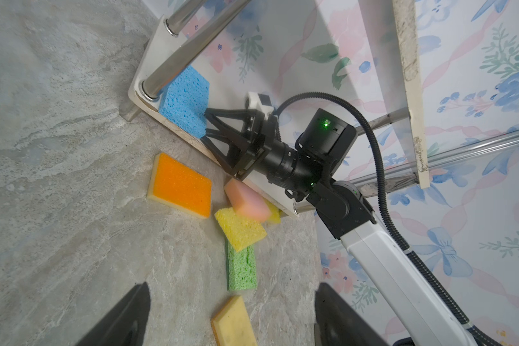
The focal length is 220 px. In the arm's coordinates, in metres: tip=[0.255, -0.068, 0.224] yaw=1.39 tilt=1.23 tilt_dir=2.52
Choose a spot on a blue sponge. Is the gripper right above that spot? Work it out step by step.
Blue sponge: pixel (186, 100)
Going straight down, the gripper lands at: (58, 308)
Gap right in the picture ~ 0.053 m
Gap up in the picture ~ 0.258 m
Picture right, in the arm's axes = (cos(yaw), sin(yaw)) = (cos(1.39), sin(1.39)) = (0.180, 0.984)
Picture up, in the arm's axes = (-sin(yaw), cos(yaw)) = (-0.984, 0.180)
Move = gap right * picture right + gap up * picture up = 0.053 * (0.180, 0.984) + 0.258 * (-0.984, 0.180) = (-0.244, 0.099) m
Goal = tip + move = (0.255, -0.068) + (-0.244, 0.099) = (0.011, 0.031) m
Length of the move = sqrt((-0.244)**2 + 0.099**2) = 0.263 m
Lined up (within 0.02 m)? 0.263 >= 0.02, so no
